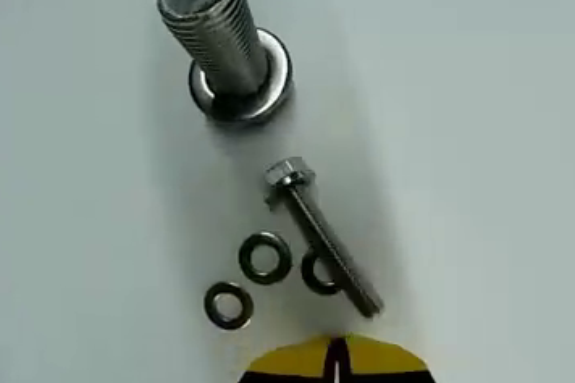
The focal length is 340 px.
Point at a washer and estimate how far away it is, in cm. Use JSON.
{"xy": [257, 241], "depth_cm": 12.2}
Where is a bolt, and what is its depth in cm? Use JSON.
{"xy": [289, 180], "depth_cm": 11.8}
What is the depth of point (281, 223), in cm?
12.3
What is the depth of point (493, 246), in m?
0.126
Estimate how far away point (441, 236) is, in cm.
12.6
